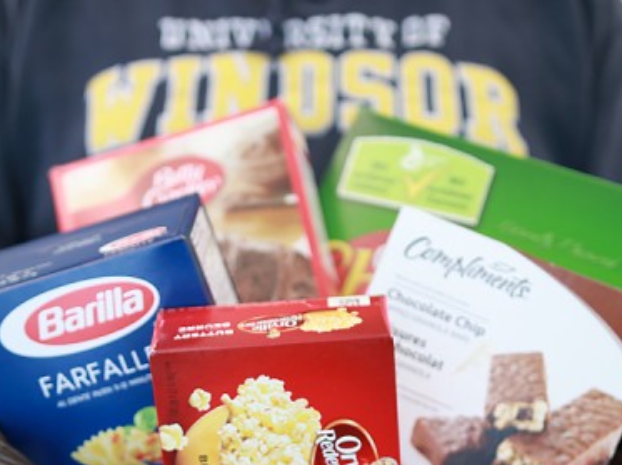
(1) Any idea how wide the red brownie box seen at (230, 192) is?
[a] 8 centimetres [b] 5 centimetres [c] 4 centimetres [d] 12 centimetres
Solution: [d] 12 centimetres
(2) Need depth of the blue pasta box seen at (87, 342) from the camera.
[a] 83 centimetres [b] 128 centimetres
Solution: [a] 83 centimetres
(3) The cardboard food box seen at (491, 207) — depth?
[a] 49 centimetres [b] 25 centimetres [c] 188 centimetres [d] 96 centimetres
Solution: [d] 96 centimetres
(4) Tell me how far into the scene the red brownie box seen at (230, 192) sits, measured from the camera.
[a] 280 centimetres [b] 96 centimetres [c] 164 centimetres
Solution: [b] 96 centimetres
